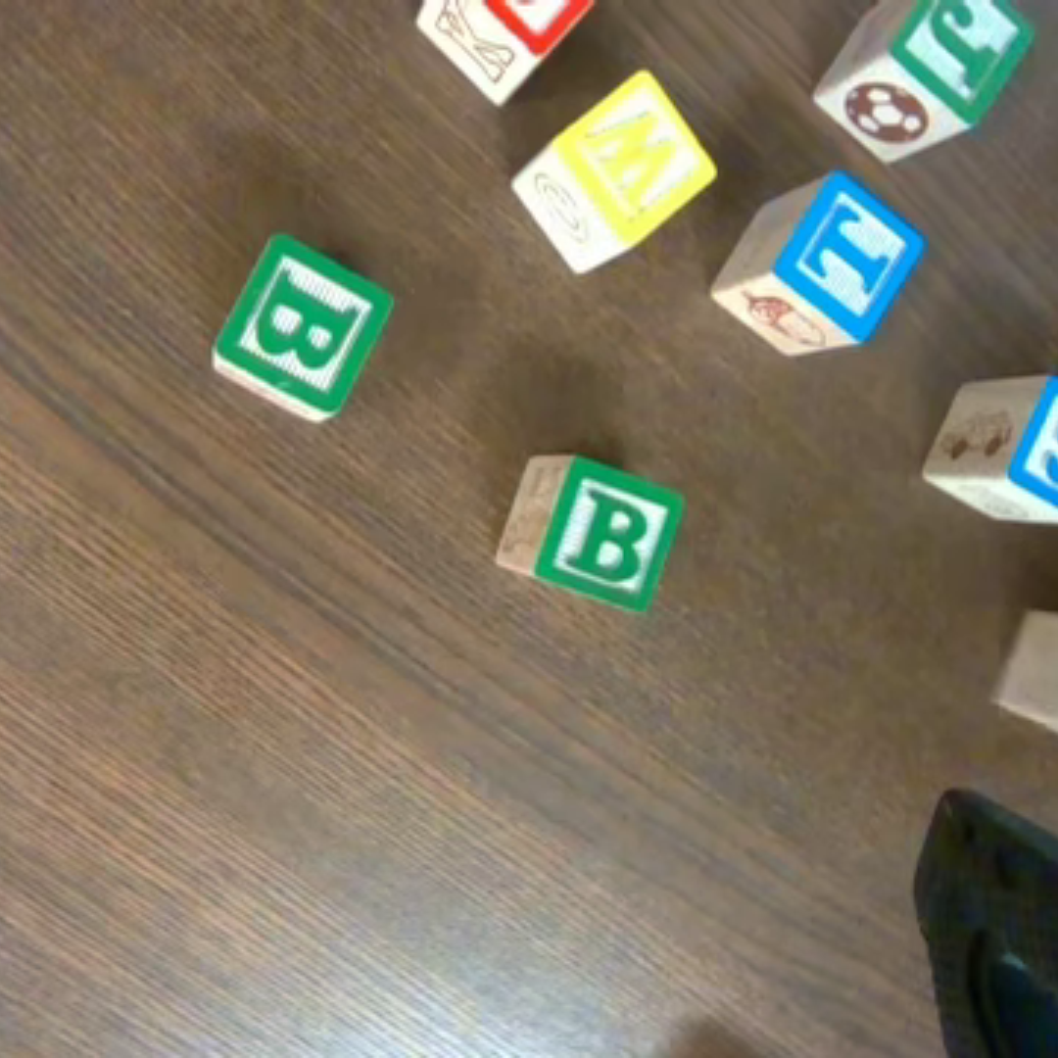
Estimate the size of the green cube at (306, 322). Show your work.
Physical size ≈ 3.2 cm
Edge pixels: (268, 399), (335, 265)
Size in pixels = sqrt((335 - 268)^2 + (399 - 265)^2) = 150 px
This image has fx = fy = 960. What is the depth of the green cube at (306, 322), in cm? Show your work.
Distance from the camera = focal length * physical size / size in pixels = 960 * 3.2 / 150 = 20.5 cm
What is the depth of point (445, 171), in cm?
24.0
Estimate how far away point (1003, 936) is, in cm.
7.8
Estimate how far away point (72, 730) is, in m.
0.233
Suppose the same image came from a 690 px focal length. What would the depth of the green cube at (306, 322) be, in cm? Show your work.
Distance from the camera = focal length * physical size / size in pixels = 690 * 3.2 / 150 = 14.7 cm
